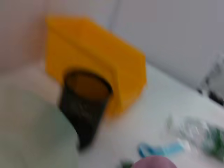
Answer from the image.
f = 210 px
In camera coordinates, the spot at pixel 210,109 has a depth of 57 cm.
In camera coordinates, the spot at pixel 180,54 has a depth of 64 cm.
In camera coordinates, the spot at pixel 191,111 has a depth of 52 cm.
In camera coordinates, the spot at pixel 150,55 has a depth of 68 cm.
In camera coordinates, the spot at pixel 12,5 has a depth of 32 cm.
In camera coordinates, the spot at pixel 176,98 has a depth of 55 cm.
